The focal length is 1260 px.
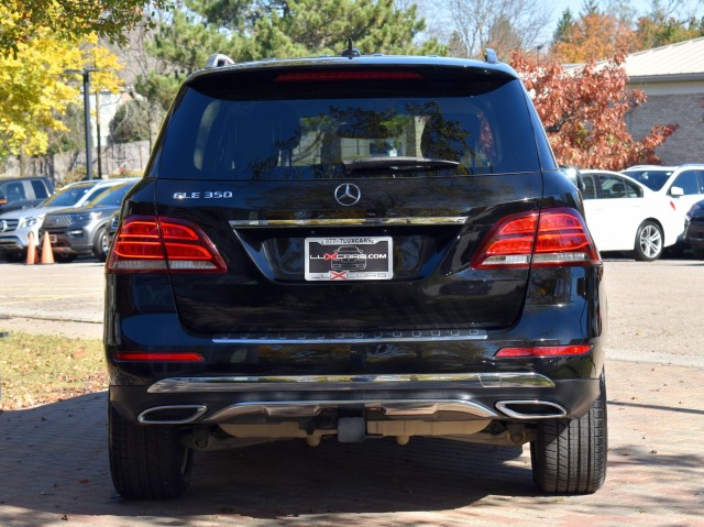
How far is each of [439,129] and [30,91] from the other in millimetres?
24593

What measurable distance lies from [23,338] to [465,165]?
828 cm

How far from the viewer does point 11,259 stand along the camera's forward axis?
2930 cm

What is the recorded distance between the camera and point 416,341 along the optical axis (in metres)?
4.86

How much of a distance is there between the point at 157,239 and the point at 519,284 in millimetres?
1456

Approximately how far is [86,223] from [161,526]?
2127cm

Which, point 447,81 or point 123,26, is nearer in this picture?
point 447,81

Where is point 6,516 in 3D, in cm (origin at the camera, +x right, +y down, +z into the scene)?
(-155, 113, 563)

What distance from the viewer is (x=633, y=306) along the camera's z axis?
1428 cm

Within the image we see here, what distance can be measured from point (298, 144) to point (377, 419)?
116 centimetres

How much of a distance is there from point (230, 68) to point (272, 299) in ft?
3.41

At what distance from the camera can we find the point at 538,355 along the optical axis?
490 cm

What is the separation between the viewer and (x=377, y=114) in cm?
519

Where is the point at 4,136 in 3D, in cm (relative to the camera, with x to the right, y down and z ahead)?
(-937, -341, 3394)

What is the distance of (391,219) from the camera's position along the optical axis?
4.94 metres

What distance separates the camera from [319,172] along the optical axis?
16.7ft

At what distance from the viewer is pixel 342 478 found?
6312 millimetres

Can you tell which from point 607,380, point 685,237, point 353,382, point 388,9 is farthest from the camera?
point 388,9

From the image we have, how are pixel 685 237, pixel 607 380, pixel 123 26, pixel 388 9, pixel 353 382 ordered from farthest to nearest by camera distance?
pixel 388 9
pixel 685 237
pixel 123 26
pixel 607 380
pixel 353 382

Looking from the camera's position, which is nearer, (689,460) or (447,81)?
(447,81)

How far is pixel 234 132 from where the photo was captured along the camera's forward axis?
518 centimetres

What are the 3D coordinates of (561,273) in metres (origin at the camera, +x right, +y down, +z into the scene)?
(0.83, 0.04, 4.98)

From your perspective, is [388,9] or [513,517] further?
[388,9]
